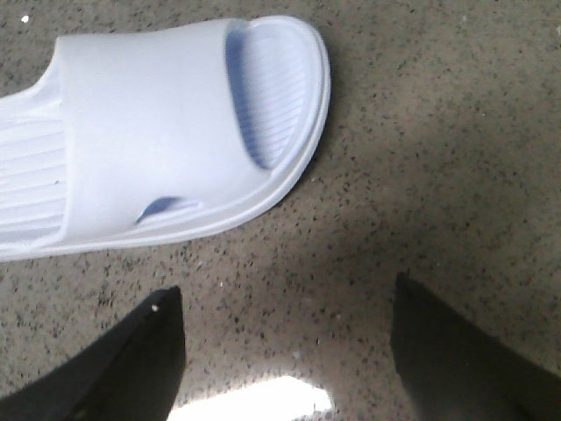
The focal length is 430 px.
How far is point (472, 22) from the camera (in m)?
0.241
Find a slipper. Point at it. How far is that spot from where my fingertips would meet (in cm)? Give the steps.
Where the fingertips would meet: pixel (288, 318), depth ~ 11.7 cm
Slipper: pixel (164, 136), depth ~ 20.0 cm
Forward = object depth - fingertip depth = 20.0 - 11.7 = 8.3 cm
Right of the fingertips ~ -5.5 cm
Down from the fingertips ~ -6.2 cm
Total distance = sqrt(forward**2 + right**2 + down**2) = sqrt(8.3**2 + (-5.5)**2 + (-6.2)**2) = 11.7 cm
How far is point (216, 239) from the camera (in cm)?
23.4
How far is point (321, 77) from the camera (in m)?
0.214
